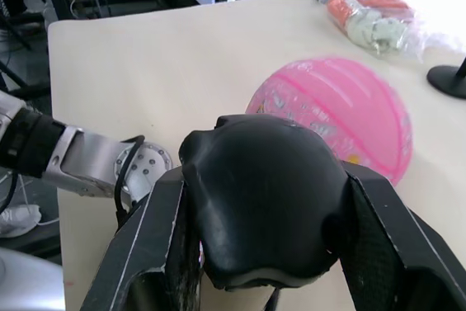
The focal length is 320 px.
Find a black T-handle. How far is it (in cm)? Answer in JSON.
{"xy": [261, 202], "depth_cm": 6.9}
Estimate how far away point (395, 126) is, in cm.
28.8
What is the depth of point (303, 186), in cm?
7.1
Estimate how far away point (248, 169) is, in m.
0.072
